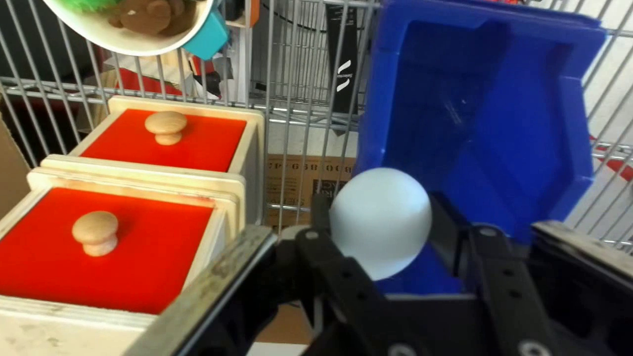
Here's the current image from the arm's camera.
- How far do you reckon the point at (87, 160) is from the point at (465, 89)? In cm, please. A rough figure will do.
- Approximately 30cm.
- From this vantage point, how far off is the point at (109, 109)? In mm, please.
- Estimated at 345mm.
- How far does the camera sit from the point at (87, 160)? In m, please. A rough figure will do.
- The camera is 0.26m from the point at (87, 160).
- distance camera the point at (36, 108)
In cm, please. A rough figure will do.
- I'd say 37cm.
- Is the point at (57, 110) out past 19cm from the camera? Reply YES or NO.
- YES.
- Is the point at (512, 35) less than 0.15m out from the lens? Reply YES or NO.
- NO.
